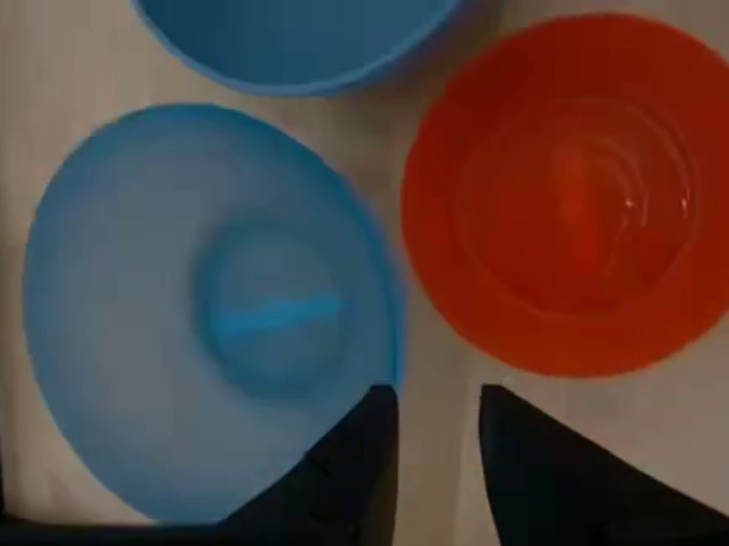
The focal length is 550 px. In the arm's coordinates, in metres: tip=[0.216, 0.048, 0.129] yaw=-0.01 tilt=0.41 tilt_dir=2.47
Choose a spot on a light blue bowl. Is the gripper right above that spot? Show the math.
Light blue bowl: pixel (214, 307)
Going straight down, the gripper lands at: (520, 328)
Gap right in the picture ≈ -0.155 m
Gap up in the picture ≈ 0.004 m
Picture right, in the arm's axes = (cos(yaw), sin(yaw)) = (cos(-0.01), sin(-0.01)) = (1.000, -0.010)
Picture up, in the arm's axes = (-sin(yaw), cos(yaw)) = (0.010, 1.000)
Move = gap right × picture right + gap up × picture up = -0.155 × (1.000, -0.010) + 0.004 × (0.010, 1.000) = (-0.155, 0.006) m
New position = tip + move = (0.216, 0.048) + (-0.155, 0.006) = (0.061, 0.054) m
Length of the move = √((-0.155)² + 0.006²) = 0.155 m
Lined up (within 0.02 m)? 0.155 ≥ 0.02, so no
